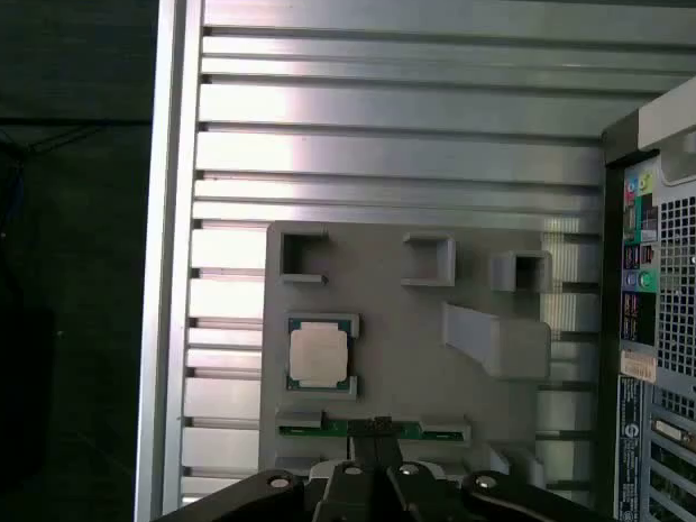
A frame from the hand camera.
distance from the cpu seen at (320, 354) to pixel (630, 104)? A rough figure will do. Say it as you would aloud. thirteen inches
Which is more close to camera, pixel (97, 488) or the cpu seen at (320, 354)? the cpu seen at (320, 354)
What distance separates the thin green strip seen at (408, 430) from the camera? A rough figure will do. Say it as you would aloud. thirteen inches
Check whether the distance from the camera to the grey plate seen at (403, 328) is below 25 inches. Answer yes or no. yes
distance from the grey plate seen at (403, 328) to the thin green strip seen at (408, 430)? A rough figure will do. Say it as you would aloud. three inches
does pixel (641, 255) sit further than 9.2 inches away from the lens
Answer yes or no. yes
i need the depth for pixel (16, 87)
A rough figure will do. Say it as you would aloud. forty-eight inches
How far back from the lens is pixel (387, 340)? A rough figure will do. Say it as you would aloud. fourteen inches
